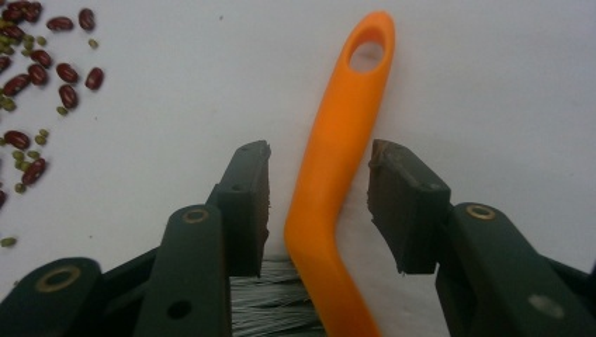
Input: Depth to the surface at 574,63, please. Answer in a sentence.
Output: Looking through the camera, the surface at 574,63 is about 13.5 cm away.
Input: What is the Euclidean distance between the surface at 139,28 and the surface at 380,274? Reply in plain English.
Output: Straight-line distance, the surface at 139,28 to the surface at 380,274: 18.5 cm.
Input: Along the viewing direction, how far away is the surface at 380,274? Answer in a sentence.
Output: In camera coordinates, the surface at 380,274 has a depth of 12.1 cm.
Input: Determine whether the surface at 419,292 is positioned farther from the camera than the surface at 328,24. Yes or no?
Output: no
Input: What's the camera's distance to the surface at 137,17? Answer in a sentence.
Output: The distance between the lens and the surface at 137,17 is 18.1 cm.
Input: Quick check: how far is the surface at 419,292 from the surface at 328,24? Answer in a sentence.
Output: A straight line from the surface at 419,292 to the surface at 328,24 would be 13.5 cm long.
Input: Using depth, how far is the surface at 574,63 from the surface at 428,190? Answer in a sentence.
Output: The distance separating the surface at 574,63 and the surface at 428,190 is roughly 12.4 cm.
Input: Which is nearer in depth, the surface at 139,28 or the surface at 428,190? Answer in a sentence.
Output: The surface at 139,28 and the surface at 428,190 differ in depth, and the closer of them is the surface at 428,190.
